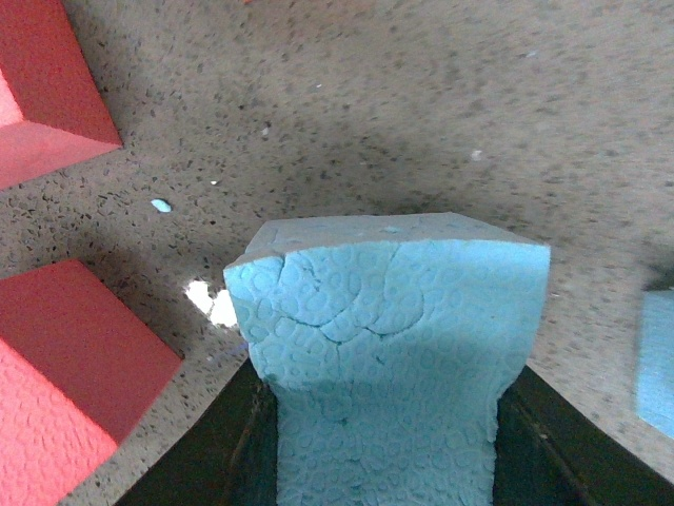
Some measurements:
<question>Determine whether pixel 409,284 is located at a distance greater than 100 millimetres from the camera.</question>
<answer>nope</answer>
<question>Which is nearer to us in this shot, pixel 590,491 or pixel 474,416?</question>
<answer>Pixel 590,491 is closer to the camera.</answer>
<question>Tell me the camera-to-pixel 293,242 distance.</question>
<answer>I'd say 80 millimetres.</answer>
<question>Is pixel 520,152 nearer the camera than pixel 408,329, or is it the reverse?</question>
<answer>That would be pixel 408,329.</answer>
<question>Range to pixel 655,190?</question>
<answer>It's about 179 millimetres away.</answer>
